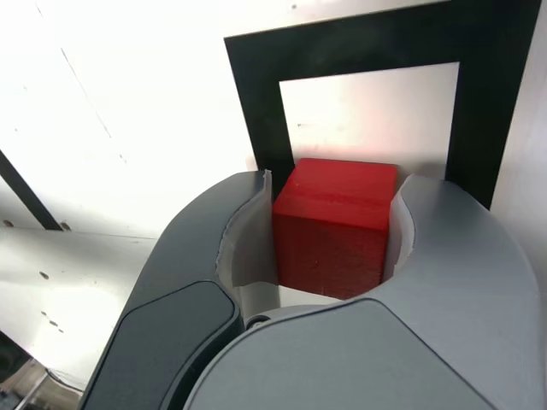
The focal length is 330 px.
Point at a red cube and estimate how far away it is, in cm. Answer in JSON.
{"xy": [331, 208], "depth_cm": 11.5}
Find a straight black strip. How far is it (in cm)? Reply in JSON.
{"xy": [14, 179], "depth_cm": 22.4}
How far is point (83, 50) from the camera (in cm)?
14.5
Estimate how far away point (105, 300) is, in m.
0.305
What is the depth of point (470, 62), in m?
0.105
